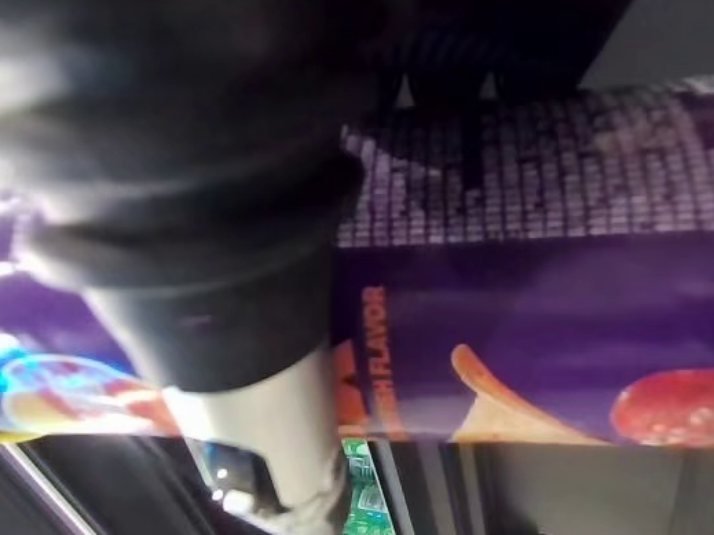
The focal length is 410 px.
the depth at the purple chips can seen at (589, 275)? 6.6 cm
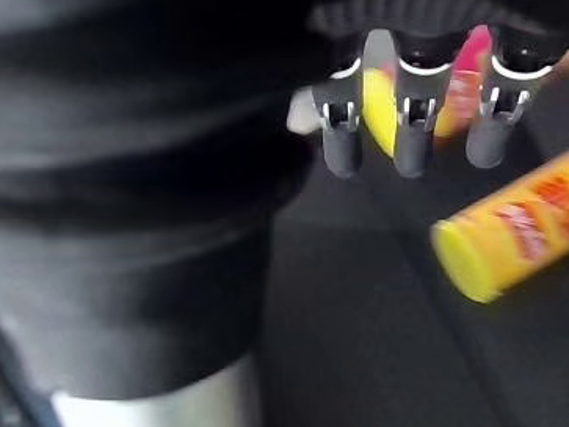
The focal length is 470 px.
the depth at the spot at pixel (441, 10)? 7.4 cm
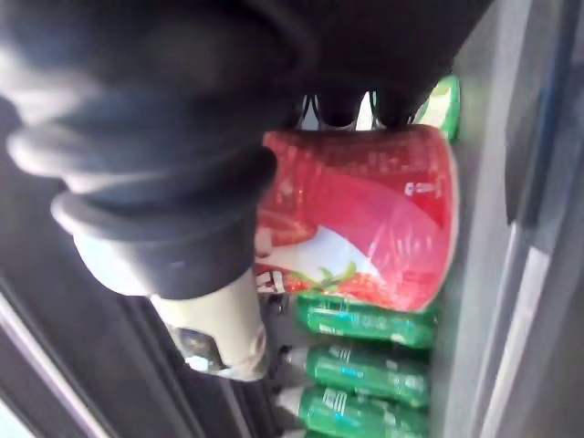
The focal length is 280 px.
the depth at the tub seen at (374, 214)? 8.9 cm
